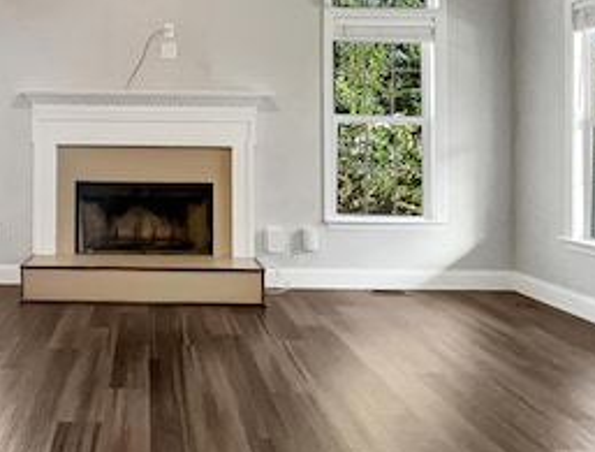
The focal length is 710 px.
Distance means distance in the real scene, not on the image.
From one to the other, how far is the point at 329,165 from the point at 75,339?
240cm

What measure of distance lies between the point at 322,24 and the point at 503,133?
159 cm

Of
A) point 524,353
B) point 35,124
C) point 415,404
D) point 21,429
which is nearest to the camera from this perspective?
point 21,429

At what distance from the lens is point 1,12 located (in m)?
4.89

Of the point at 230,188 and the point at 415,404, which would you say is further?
the point at 230,188

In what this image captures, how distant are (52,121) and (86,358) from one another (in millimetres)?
2140

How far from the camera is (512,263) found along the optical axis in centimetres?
583

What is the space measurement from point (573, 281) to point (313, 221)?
1725mm

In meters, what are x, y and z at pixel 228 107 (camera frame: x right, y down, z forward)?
(-0.53, -0.88, 5.20)

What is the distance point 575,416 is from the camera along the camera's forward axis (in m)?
3.29

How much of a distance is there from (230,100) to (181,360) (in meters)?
2.21

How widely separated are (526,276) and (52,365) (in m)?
3.61

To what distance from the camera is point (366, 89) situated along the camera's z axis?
5.54 metres

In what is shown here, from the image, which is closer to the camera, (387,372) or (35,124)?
(387,372)

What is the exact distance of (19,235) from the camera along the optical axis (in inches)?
201

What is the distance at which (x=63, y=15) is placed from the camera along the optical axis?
16.3 ft

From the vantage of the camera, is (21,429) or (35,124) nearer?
(21,429)

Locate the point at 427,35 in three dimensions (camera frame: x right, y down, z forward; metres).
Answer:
(0.95, -1.46, 5.55)

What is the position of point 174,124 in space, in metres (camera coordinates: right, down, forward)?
(-0.91, -0.75, 5.14)

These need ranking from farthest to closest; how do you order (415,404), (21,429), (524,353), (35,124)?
(35,124), (524,353), (415,404), (21,429)

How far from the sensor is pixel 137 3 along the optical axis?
505cm

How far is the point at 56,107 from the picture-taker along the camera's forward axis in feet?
16.3

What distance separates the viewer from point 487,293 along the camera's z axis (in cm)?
571
